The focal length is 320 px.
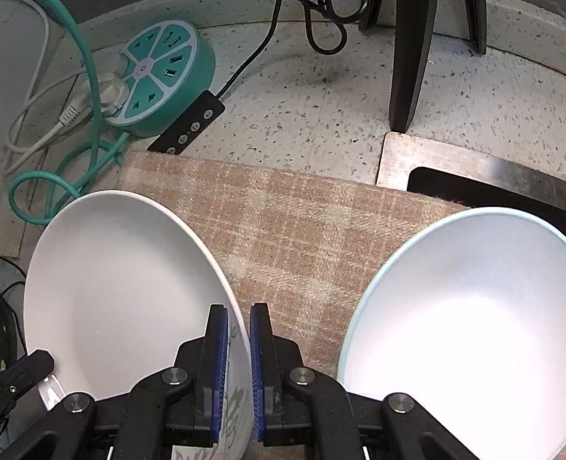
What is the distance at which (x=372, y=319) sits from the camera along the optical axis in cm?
10.0

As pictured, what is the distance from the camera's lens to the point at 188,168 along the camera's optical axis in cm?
19.6

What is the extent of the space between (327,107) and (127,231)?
0.153 metres

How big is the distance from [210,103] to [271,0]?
101 mm

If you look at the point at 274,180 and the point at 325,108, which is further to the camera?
the point at 325,108

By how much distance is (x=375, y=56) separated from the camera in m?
0.205

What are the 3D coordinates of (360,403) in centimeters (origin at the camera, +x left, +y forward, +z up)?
(-2.1, 7.0, -4.3)

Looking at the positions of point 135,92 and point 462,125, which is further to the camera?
point 135,92

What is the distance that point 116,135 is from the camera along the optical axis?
10.51 inches

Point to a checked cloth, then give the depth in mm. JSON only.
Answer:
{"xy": [303, 224], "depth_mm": 170}

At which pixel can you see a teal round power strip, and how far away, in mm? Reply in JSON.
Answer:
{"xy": [163, 79], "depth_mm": 225}

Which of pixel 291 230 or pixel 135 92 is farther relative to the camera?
pixel 135 92

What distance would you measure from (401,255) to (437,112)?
5.47 inches

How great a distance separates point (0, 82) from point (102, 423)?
396 mm

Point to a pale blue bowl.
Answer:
[478, 322]

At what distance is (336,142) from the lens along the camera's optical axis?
0.673 feet

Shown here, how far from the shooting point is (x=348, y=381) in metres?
0.097

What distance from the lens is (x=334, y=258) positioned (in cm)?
16.3

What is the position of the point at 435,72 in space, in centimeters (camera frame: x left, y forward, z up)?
(-11.3, 19.0, 11.0)

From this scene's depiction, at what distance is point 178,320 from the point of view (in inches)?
5.75
